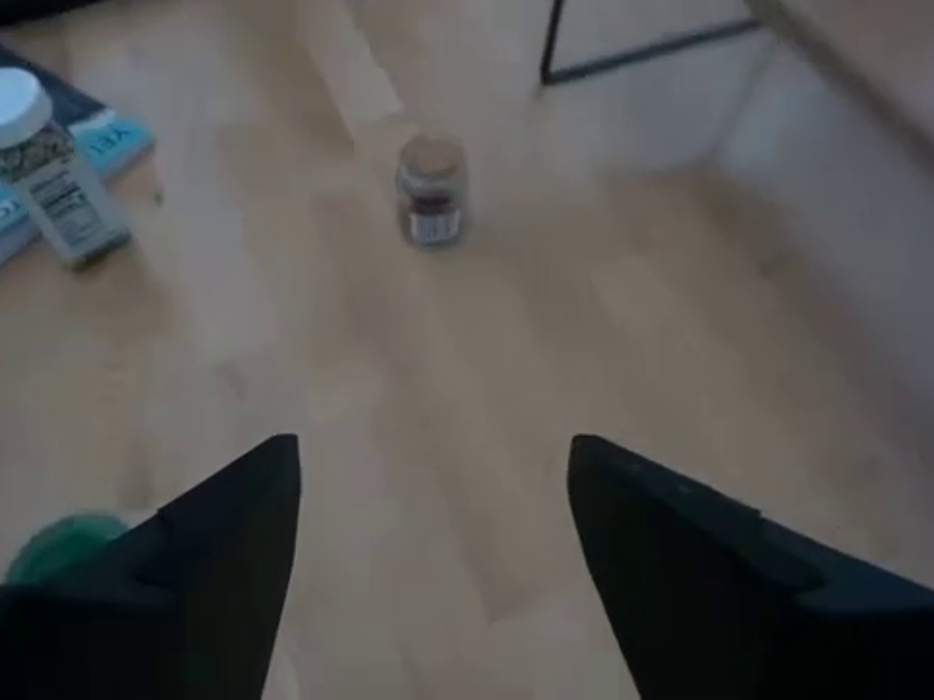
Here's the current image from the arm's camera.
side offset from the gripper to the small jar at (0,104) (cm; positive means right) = -19.3
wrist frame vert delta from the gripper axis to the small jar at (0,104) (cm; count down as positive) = -6.2
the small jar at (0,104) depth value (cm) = 30.3
